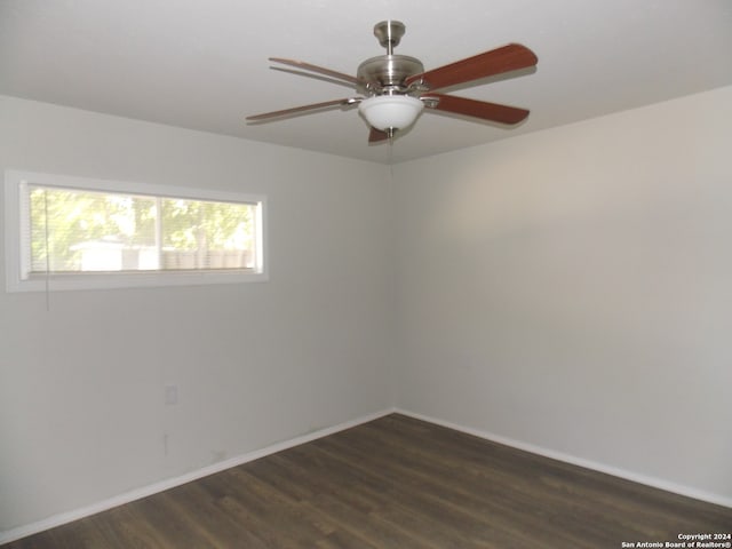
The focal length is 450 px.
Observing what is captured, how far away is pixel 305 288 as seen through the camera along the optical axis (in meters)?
3.83

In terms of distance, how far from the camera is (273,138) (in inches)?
136

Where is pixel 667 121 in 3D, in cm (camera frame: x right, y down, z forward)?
(186, -94, 279)

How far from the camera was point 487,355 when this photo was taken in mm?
3770

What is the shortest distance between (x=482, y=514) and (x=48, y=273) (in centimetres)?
288

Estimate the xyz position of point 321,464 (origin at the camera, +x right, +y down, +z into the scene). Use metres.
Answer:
(-0.33, 1.41, 3.35)

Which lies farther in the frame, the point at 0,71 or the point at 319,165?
the point at 319,165

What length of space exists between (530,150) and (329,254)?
1.83 metres

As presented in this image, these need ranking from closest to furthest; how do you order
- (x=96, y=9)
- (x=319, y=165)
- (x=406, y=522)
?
(x=96, y=9), (x=406, y=522), (x=319, y=165)

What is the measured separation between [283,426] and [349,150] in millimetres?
2348

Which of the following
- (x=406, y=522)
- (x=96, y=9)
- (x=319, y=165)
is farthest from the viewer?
(x=319, y=165)

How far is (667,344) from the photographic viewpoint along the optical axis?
2830mm

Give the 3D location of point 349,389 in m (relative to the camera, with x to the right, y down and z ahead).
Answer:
(-0.15, 1.05, 4.14)

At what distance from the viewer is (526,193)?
3.48 meters

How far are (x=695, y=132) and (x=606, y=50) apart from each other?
3.48 ft

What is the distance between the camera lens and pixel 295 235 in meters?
3.76

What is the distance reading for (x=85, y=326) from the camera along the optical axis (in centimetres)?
273

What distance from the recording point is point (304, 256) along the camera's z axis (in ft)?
12.6

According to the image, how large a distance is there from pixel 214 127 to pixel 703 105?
3054mm

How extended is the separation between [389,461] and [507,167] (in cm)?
244

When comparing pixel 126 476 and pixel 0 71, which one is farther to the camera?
pixel 126 476

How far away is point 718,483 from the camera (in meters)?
2.67
